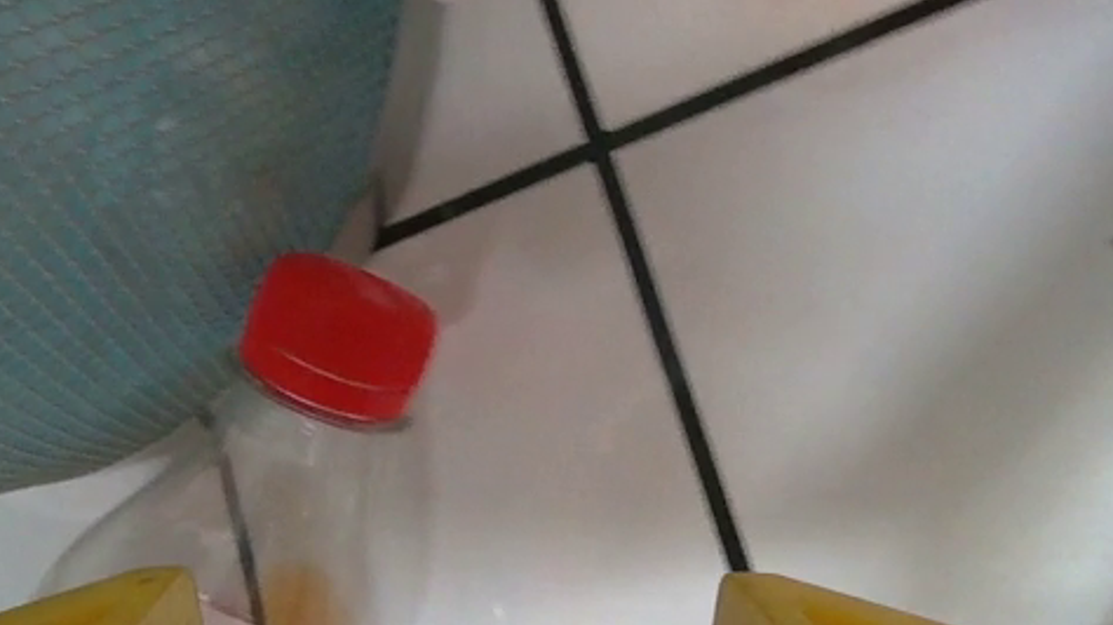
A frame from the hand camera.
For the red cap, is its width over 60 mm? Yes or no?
No
